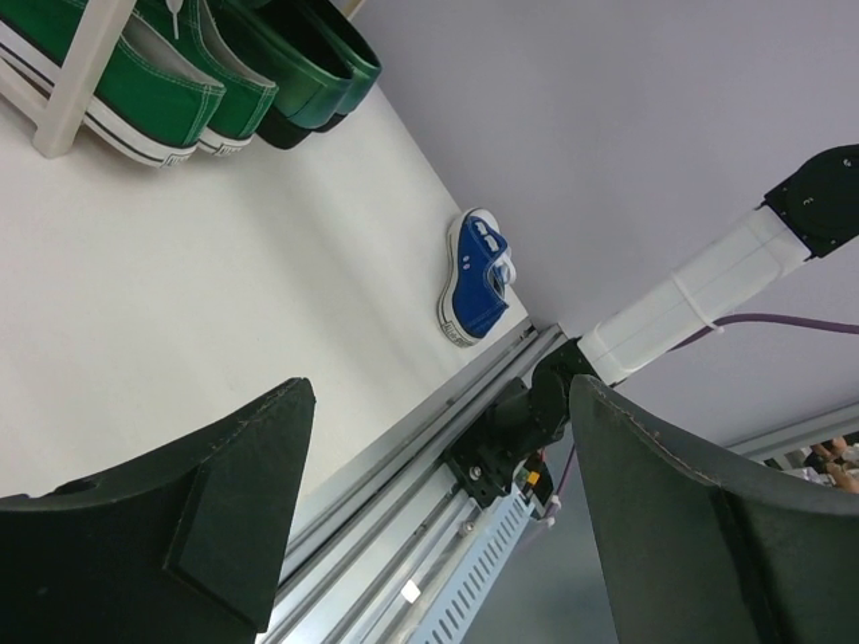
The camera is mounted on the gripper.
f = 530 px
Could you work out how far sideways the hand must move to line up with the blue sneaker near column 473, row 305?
3.7cm right.

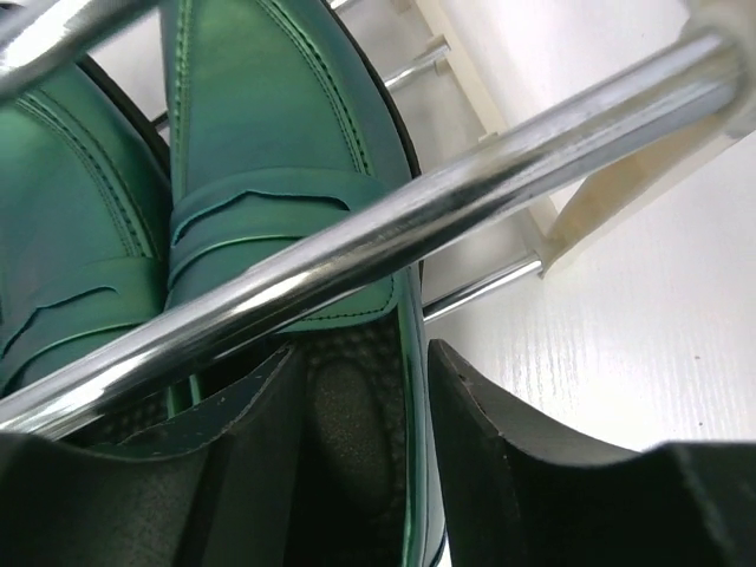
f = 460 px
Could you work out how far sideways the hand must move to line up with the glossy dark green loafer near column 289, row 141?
2.7cm left.

